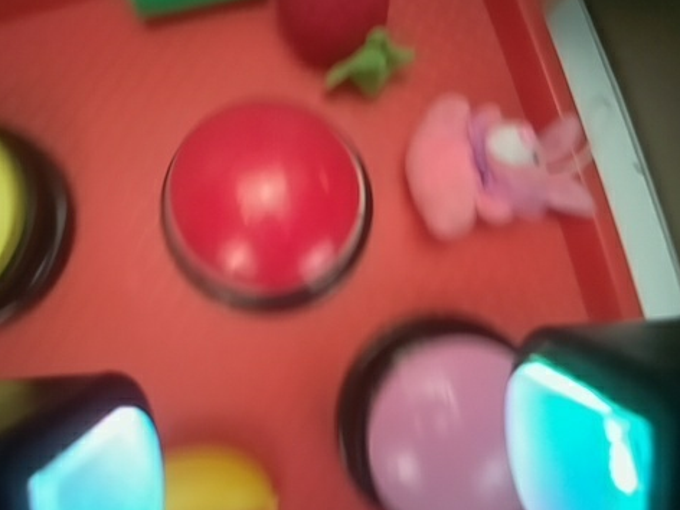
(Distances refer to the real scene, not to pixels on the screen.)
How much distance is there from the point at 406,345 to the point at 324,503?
76 millimetres

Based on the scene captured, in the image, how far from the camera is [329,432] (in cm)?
20.0

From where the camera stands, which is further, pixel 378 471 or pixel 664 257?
pixel 664 257

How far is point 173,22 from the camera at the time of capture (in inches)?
8.19

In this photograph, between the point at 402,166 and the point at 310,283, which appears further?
the point at 402,166

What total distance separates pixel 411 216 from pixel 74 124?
15.3cm

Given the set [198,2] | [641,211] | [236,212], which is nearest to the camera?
[236,212]

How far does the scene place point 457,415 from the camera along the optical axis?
17.2 centimetres

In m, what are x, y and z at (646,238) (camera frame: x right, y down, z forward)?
(0.153, -0.008, 0.232)

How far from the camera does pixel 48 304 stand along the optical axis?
0.633 feet

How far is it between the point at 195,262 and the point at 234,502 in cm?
9.0

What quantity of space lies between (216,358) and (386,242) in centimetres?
8.7

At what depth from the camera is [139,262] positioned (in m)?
0.198

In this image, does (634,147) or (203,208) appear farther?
(634,147)

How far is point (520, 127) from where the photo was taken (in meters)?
0.180

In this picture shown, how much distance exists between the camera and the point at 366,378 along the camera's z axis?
0.186m

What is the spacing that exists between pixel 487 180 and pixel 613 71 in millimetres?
115

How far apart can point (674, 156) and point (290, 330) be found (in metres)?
0.198

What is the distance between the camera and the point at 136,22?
207 mm

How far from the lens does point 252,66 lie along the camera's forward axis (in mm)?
209

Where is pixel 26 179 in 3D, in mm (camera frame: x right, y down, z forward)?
(-120, -29, 175)

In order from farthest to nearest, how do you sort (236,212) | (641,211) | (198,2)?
1. (641,211)
2. (198,2)
3. (236,212)

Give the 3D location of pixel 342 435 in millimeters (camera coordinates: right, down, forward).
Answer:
(1, 71, 188)
